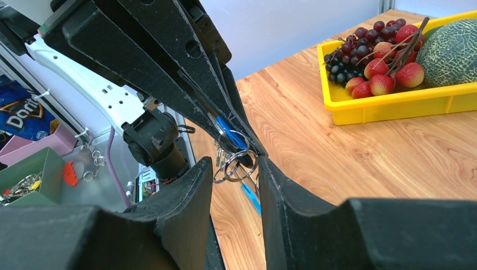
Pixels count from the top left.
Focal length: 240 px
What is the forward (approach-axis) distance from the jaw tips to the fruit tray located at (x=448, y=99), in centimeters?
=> 20.2cm
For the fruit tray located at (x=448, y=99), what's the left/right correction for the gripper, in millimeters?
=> 340mm to the right
